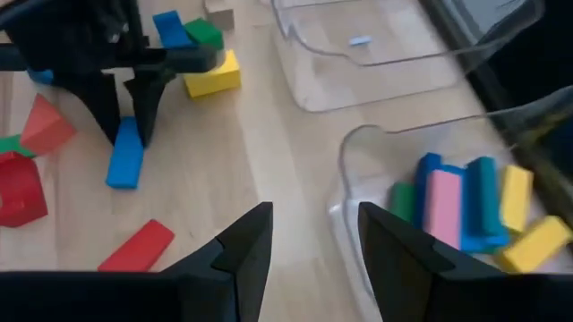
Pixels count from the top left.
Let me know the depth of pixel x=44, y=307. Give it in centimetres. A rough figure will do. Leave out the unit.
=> 4
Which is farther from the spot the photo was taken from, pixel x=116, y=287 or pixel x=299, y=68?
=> pixel x=299, y=68
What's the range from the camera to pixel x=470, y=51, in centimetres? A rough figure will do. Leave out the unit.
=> 37
